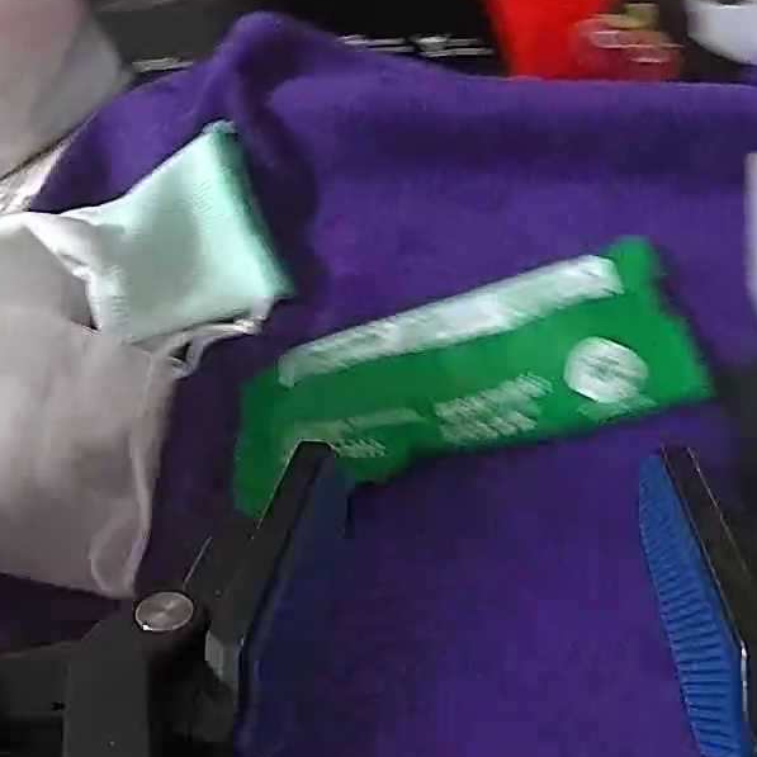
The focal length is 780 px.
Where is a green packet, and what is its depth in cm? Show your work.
Location: (472, 381)
Opposite edges: (237, 438), (679, 314)
Size in the image = sqrt((679 - 237)**2 + (438 - 314)**2) = 459 px
Real size ~ 12.7 cm
Distance from the camera = focal length * real size / size in the image = 780 * 12.7 / 459 = 21.6 cm
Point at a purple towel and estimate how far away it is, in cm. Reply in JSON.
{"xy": [478, 190], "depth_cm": 24.7}
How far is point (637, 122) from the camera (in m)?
0.217
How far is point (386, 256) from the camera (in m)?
0.246
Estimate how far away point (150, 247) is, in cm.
24.1
